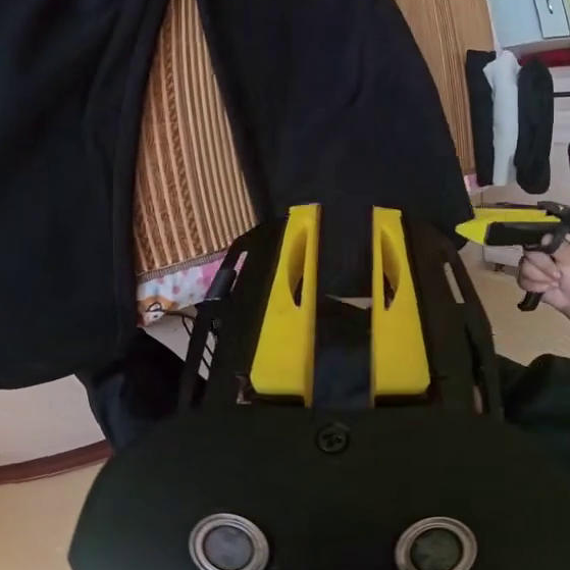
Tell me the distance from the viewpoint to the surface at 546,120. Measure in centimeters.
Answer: Its depth is about 44.8 cm.
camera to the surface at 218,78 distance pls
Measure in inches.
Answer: 11.2 in, roughly.
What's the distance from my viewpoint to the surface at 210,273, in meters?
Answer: It's 0.364 m away.
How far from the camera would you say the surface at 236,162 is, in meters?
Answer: Somewhere near 0.340 m.
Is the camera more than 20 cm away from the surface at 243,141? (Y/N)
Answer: Y.
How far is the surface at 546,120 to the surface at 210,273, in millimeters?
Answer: Best guess: 870 mm.
